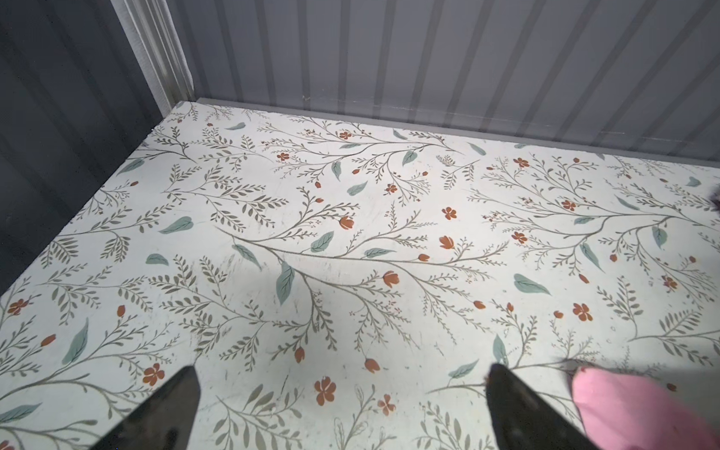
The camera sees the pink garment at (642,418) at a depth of 0.228 meters.
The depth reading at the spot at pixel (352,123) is 0.416 meters.
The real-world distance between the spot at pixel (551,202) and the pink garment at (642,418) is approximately 0.203 meters.
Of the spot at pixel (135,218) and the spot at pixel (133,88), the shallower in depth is the spot at pixel (135,218).
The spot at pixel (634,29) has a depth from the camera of 0.353 meters.
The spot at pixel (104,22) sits 0.323 meters from the camera.
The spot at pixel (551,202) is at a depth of 0.355 meters.
